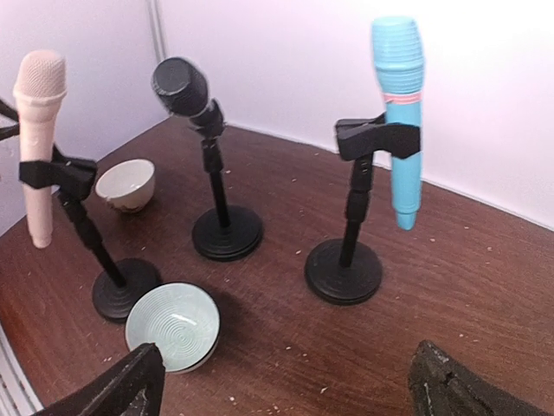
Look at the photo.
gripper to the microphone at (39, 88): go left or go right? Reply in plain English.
Relative to the end effector, the microphone at (39, 88) falls on the left.
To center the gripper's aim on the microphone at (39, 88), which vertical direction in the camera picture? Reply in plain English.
To point straight at the microphone at (39, 88), the robot's hand shifts in its camera picture up.
